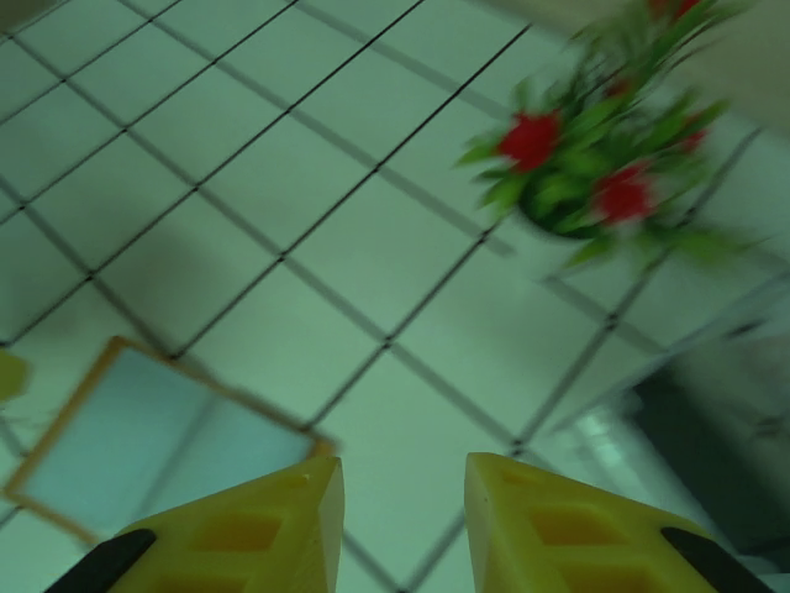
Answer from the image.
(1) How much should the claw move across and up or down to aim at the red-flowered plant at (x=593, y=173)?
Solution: Right by 8.4 centimetres; up by 2.8 centimetres
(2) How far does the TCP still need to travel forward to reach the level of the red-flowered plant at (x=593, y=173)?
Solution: 14.8 centimetres
